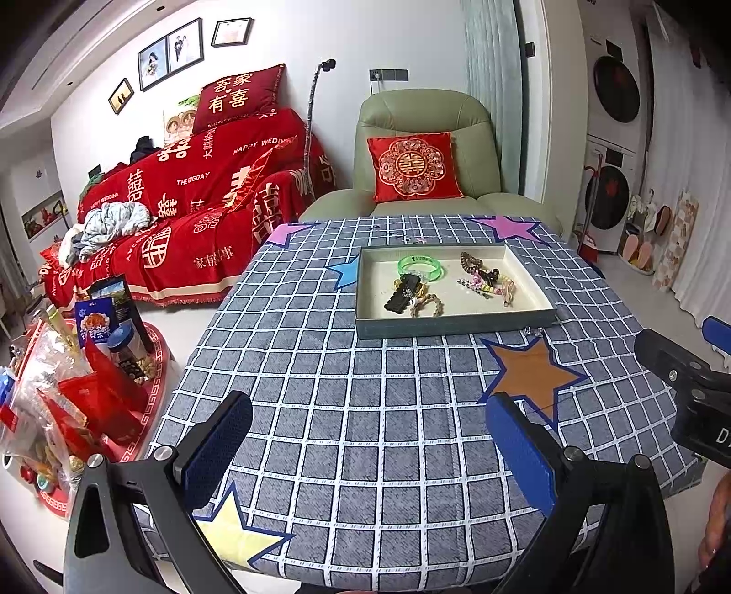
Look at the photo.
Depth comparison between the point at [430, 370] and the point at [458, 429]: which is farther? Probably the point at [430, 370].
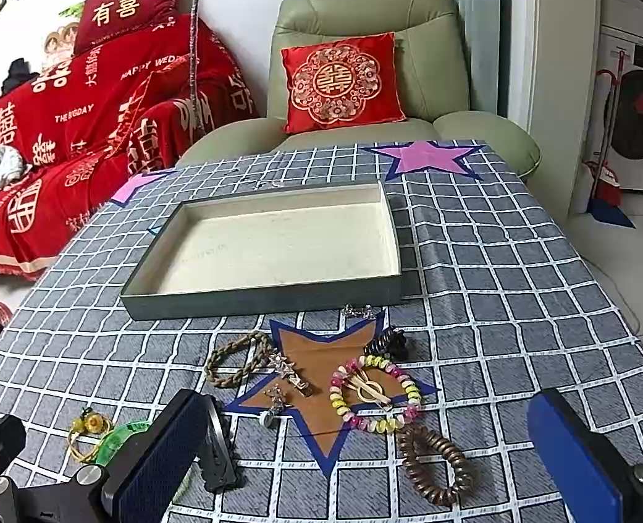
Depth comparison between the point at [126, 378] and the point at [391, 501]: which is farther? Probably the point at [126, 378].
